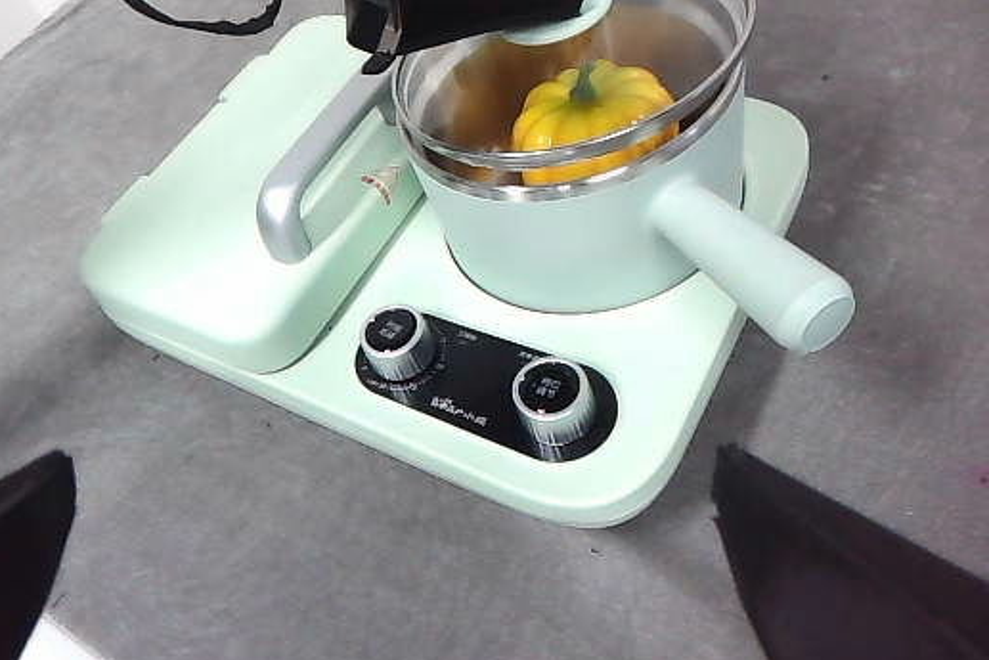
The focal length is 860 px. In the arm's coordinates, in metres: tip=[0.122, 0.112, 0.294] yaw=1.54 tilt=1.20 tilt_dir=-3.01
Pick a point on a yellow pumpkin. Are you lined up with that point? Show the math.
Yellow pumpkin: at (595, 100)
Where the gripper would land if lowered vertically: below the picture
Error right in the picture ≈ 0.044 m
Error up in the picture ≈ 0.284 m
Picture right, in the arm's axes = (cos(yaw), sin(yaw)) = (cos(1.54), sin(1.54)) = (0.031, 1.000)
Picture up, in the arm's axes = (-sin(yaw), cos(yaw)) = (-1.000, 0.031)
Move = error right × picture right + error up × picture up = 0.044 × (0.031, 1.000) + 0.284 × (-1.000, 0.031) = (-0.283, 0.053) m
Target = tip + move = (0.122, 0.112) + (-0.283, 0.053) = (-0.161, 0.165) m
Distance to move = √((-0.283)² + 0.053²) = 0.288 m
Lined up (within 0.02 m)? 0.288 ≥ 0.02, so no
